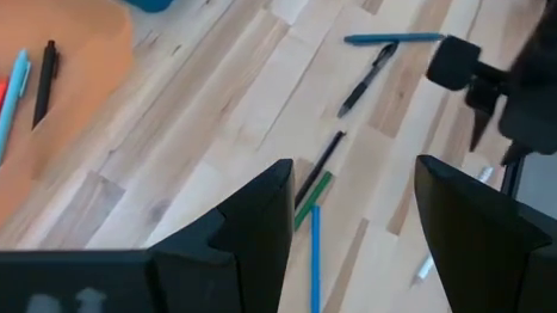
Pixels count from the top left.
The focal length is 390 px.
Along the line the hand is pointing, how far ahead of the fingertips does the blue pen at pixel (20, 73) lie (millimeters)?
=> 273 millimeters or so.
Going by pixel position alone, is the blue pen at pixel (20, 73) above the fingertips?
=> Yes.
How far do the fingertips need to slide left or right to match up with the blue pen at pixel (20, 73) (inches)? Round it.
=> Probably 12 inches left.
